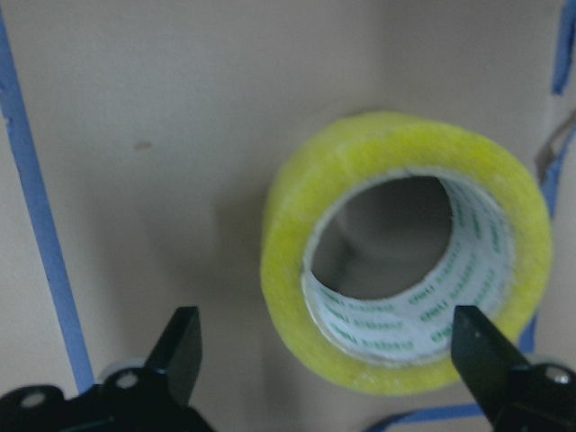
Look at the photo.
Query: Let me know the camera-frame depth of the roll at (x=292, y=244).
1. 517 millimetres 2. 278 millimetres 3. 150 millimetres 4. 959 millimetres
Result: 3.
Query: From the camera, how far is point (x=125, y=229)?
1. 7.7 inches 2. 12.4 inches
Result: 1.
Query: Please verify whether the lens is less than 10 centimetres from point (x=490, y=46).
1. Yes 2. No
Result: 2.
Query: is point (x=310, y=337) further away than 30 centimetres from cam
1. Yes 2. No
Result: 2.
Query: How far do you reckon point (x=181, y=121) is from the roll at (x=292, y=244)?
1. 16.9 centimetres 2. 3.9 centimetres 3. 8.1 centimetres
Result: 3.
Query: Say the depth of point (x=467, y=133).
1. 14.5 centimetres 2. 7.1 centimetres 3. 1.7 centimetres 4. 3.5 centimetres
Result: 1.
